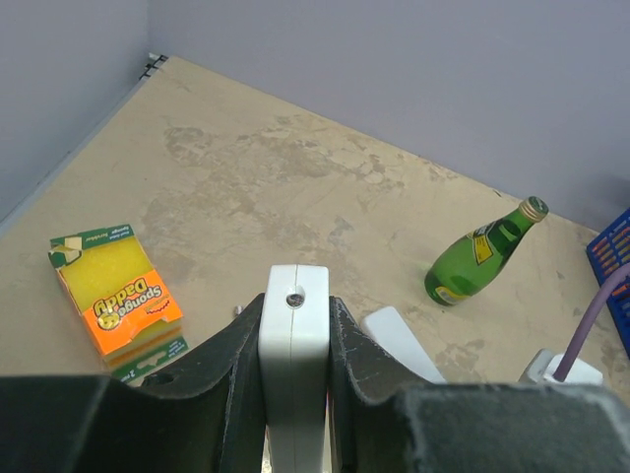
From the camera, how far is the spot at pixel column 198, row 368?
About 0.078 m
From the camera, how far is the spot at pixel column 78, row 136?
About 0.517 m
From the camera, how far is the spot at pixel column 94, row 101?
About 0.535 m
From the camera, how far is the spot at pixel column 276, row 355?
About 0.101 m
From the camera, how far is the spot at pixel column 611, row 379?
About 0.561 m
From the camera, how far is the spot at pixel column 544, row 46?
About 0.569 m
